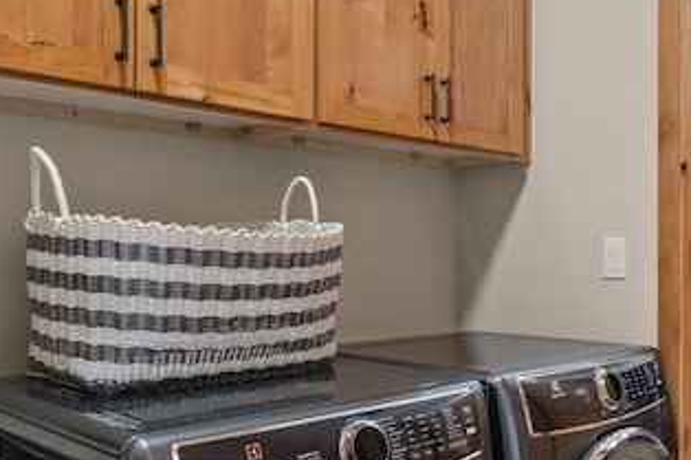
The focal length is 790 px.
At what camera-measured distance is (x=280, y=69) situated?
175 centimetres

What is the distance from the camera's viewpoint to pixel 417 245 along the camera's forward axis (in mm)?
2425

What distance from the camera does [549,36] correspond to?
223 centimetres

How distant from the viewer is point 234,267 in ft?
4.87

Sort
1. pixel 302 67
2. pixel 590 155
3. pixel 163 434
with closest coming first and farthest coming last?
1. pixel 163 434
2. pixel 302 67
3. pixel 590 155

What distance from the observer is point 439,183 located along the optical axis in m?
2.48

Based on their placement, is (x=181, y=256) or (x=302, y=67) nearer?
(x=181, y=256)

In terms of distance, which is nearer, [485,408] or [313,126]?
[485,408]

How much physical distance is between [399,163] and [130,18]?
1.02 m

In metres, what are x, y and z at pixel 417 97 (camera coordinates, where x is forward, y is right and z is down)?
(2.00, 0.19, -0.33)

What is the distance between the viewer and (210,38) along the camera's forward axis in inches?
64.8

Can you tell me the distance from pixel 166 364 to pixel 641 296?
1217mm

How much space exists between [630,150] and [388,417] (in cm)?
114

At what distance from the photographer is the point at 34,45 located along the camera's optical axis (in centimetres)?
146

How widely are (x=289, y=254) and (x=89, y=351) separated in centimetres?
39

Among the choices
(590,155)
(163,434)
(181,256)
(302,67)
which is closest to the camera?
(163,434)

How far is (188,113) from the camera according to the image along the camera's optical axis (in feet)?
5.93

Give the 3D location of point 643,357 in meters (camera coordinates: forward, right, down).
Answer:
(1.83, 0.73, 0.31)

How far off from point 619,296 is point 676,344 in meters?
0.22

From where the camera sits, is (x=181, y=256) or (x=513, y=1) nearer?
(x=181, y=256)

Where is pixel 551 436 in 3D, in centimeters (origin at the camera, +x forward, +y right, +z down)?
(150, 41, 41)

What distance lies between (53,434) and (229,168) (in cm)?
93

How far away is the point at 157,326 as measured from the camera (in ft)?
4.66
